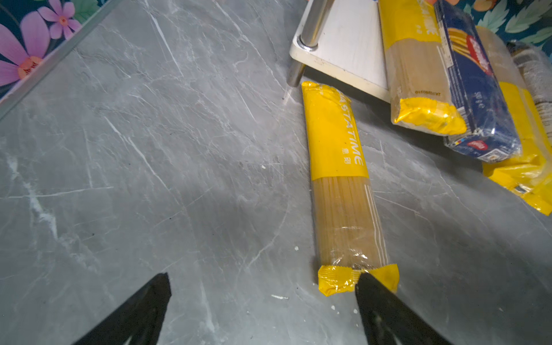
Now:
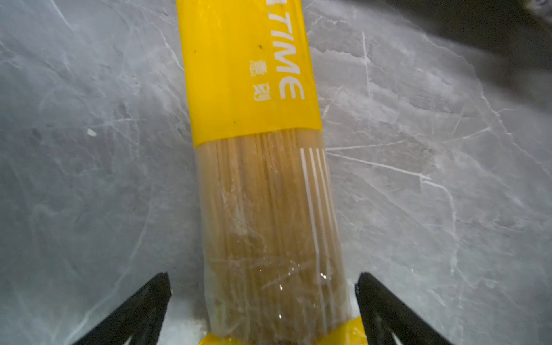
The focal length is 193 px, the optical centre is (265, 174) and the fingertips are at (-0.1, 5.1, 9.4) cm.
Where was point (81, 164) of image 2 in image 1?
[258, 180]
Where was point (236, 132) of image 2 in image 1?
[337, 174]
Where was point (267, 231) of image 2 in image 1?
[352, 216]
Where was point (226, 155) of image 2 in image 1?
[333, 183]
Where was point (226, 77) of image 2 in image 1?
[334, 153]
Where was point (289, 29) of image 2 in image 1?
[354, 137]
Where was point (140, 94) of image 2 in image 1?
[284, 153]
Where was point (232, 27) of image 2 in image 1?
[335, 134]
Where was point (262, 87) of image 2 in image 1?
[347, 158]
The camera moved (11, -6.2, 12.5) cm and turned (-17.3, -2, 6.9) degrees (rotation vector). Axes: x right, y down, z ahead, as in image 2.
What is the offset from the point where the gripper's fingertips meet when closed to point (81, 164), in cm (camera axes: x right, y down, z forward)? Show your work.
Match in image 1: (258, 180)
Lens distortion: small
Corrected for the turn = (258, 180) rotated by (17.3, 2, -6.9) degrees = (262, 121)
Parallax in x = 262 - 81 = 181 px
Pixels from centre = 262 - 265 = -3 px
Depth = (focal length * move right - pixels from centre * move ahead) / parallax = (193 * 11 - (-3) * 12.5) / 181 = (2123 - (-37.5)) / 181 = 2160.5 / 181 = 11.9 cm
Right of the camera = (x - centre x) * depth / focal length = (81 - 265) * 11.9 / 193 = -11.3 cm
Down from the camera = (y - centre y) * depth / focal length = (164 - 174) * 11.9 / 193 = -0.6 cm
From the fingertips = (right, down, depth) - fingertips = (-11.3, -0.6, 11.9) - (-0.1, 5.1, 9.4) = (-11.2, -5.7, 2.5) cm
If I closed now, would that point be between the fingertips? no
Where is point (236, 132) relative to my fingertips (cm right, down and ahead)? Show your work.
Match in image 1: (337, 174)
Lens distortion: small
Corrected for the turn = (337, 174) rotated by (17.3, 2, -6.9) degrees = (345, 104)
Parallax in x = 345 - 236 = 109 px
Pixels from centre = 345 - 265 = 80 px
Depth = (focal length * move right - pixels from centre * move ahead) / parallax = (193 * 11 - 80 * 12.5) / 109 = (2123 - 1000) / 109 = 1123 / 109 = 10.3 cm
Right of the camera = (x - centre x) * depth / focal length = (236 - 265) * 10.3 / 193 = -1.5 cm
Down from the camera = (y - centre y) * depth / focal length = (132 - 174) * 10.3 / 193 = -2.2 cm
From the fingertips = (right, down, depth) - fingertips = (-1.5, -2.2, 10.3) - (-0.1, 5.1, 9.4) = (-1.4, -7.3, 0.9) cm
If I closed now, would that point be between the fingertips? no
